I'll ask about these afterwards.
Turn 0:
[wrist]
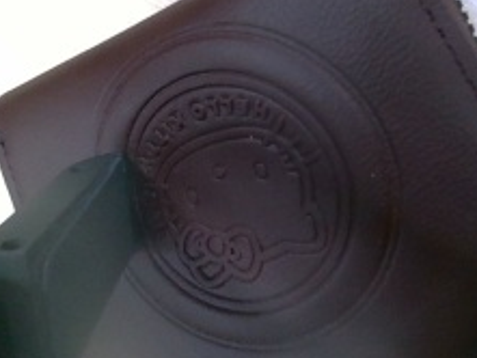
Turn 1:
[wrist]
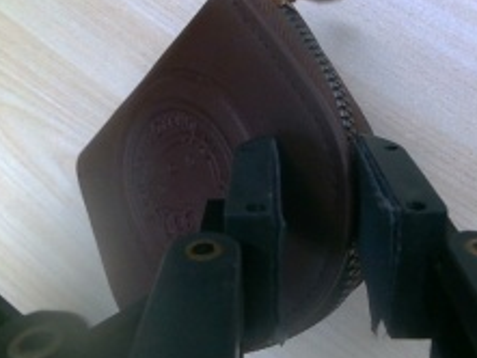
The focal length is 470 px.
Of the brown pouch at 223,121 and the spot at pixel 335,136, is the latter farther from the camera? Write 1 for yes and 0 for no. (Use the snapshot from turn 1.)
0
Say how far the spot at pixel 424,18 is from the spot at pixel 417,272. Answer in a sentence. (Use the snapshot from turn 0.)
The distance separating the spot at pixel 424,18 and the spot at pixel 417,272 is roughly 0.044 m.
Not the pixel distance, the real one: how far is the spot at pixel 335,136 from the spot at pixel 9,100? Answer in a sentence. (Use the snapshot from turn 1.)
The spot at pixel 9,100 lies at a distance from the spot at pixel 335,136 of about 0.163 m.
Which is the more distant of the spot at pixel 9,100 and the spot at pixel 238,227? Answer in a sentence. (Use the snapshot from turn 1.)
Between the spot at pixel 238,227 and the spot at pixel 9,100, the one that lies farther from the camera is the spot at pixel 9,100.
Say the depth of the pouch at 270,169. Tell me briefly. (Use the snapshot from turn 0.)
The pouch at 270,169 sits 0.086 m from the camera.
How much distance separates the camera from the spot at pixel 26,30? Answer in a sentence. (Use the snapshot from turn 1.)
The spot at pixel 26,30 is at a depth of 0.198 m.
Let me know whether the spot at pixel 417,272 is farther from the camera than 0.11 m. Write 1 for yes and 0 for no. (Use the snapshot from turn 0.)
0
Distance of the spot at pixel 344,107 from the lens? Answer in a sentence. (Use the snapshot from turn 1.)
Seen from the camera, the spot at pixel 344,107 lies at a depth of 0.102 m.
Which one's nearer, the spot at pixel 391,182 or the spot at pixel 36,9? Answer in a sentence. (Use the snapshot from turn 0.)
Between the spot at pixel 36,9 and the spot at pixel 391,182, the nearer to the camera turns out to be the spot at pixel 391,182.
